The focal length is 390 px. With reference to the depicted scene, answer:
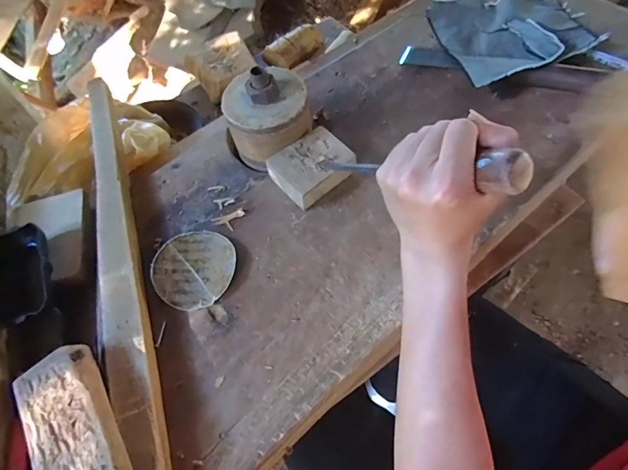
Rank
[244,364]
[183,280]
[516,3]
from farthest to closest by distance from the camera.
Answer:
[516,3]
[183,280]
[244,364]

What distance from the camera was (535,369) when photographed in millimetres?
508

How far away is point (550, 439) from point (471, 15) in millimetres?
599

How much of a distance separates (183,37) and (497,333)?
1.54 meters

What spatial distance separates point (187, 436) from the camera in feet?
1.15

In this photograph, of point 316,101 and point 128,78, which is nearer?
point 316,101

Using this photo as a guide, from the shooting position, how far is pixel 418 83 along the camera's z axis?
1.776 ft

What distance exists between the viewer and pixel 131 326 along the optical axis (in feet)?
1.24

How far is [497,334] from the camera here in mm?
542

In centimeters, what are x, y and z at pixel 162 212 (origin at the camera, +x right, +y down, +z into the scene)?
(-18.4, -2.8, 47.1)

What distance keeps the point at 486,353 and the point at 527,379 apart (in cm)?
5.5

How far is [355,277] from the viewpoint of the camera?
1.355 ft

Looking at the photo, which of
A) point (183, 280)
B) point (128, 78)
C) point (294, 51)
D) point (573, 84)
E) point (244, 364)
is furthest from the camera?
point (128, 78)

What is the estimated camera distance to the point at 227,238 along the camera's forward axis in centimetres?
44.2

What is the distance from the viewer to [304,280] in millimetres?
411

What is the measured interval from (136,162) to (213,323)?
10.33 inches

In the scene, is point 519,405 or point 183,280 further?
point 519,405

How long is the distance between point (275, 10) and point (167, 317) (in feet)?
6.10

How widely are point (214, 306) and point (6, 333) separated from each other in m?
0.21

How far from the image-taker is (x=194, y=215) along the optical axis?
0.47 meters

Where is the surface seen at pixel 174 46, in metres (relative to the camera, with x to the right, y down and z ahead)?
(-0.541, -0.732, 1.511)

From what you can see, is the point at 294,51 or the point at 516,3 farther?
the point at 294,51

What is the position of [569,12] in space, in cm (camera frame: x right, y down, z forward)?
(37.8, -33.0, 57.6)
